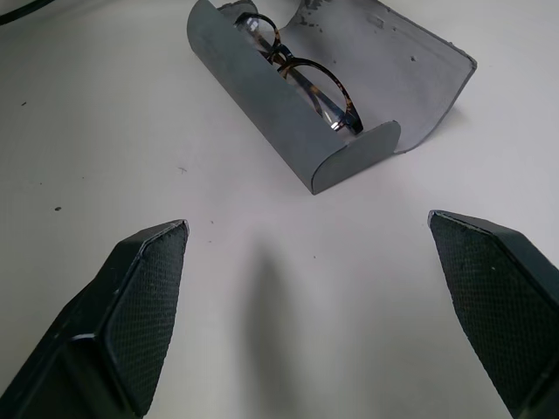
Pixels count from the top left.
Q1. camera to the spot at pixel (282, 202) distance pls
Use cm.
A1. That's 18 centimetres.

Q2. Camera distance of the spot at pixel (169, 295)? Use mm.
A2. 83 millimetres from the camera.

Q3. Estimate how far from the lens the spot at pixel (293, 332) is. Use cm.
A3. It's 14 centimetres away.

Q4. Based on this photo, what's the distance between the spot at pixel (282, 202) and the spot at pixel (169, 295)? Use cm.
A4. Around 10 centimetres.

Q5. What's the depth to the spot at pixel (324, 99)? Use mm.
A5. Close to 204 millimetres.

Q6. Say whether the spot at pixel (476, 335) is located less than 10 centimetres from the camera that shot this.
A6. Yes

